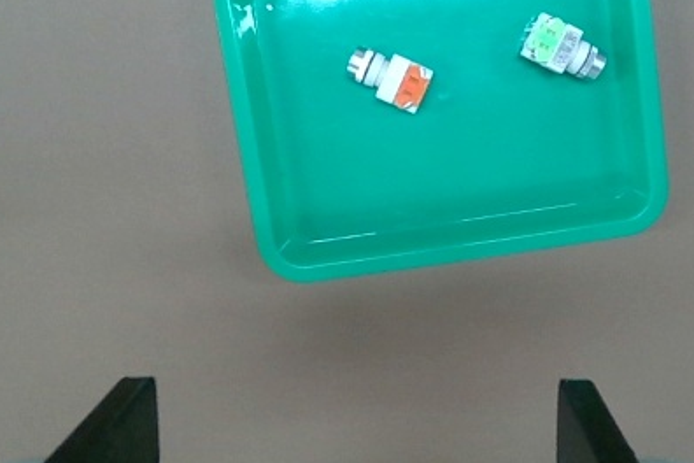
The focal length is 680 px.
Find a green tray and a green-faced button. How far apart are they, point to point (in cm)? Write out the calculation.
Green tray: at (451, 200), depth: about 57.5 cm
Green-faced button: at (559, 48), depth: about 53.6 cm
Gap in the image plane: about 14.9 cm
Depth gap = 57.5 - 53.6 = 3.9 cm
Total distance = sqrt(gap in the image plane^2 + depth gap^2) = sqrt(14.9^2 + 3.9^2) = 15.4 cm
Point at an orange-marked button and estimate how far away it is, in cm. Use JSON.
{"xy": [398, 81], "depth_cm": 54.1}
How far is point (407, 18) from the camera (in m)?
0.551
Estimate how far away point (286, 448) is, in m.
0.616
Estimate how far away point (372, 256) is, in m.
0.548
